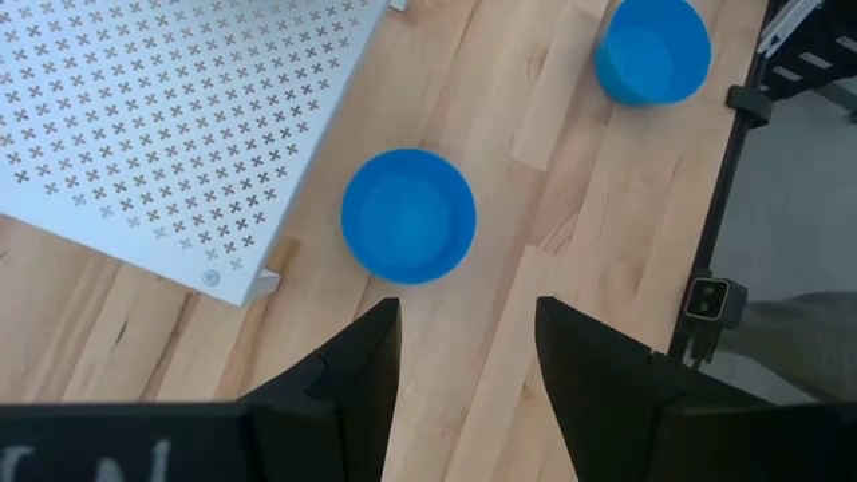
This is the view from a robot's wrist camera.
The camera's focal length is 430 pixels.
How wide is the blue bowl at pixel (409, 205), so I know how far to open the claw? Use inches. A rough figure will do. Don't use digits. Five inches.
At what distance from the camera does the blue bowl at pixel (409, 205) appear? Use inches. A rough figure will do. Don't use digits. Seventeen inches.
